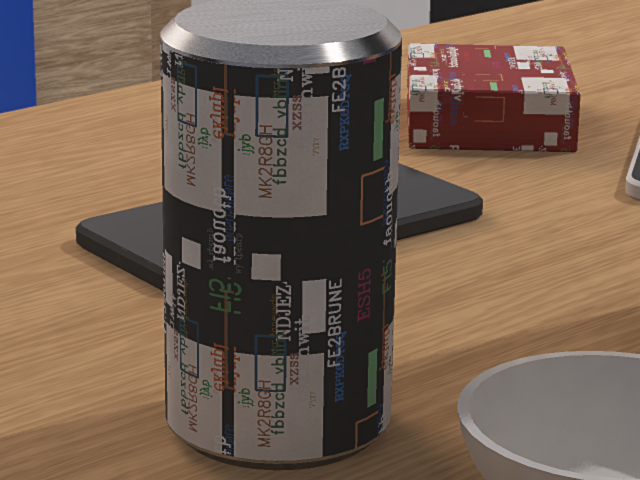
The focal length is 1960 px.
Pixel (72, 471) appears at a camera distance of 547 millimeters.
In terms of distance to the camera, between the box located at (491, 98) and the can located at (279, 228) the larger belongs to the box.
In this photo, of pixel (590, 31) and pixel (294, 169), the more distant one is pixel (590, 31).
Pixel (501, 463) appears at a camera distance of 495 millimeters.
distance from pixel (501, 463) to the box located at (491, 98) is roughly 355 millimeters
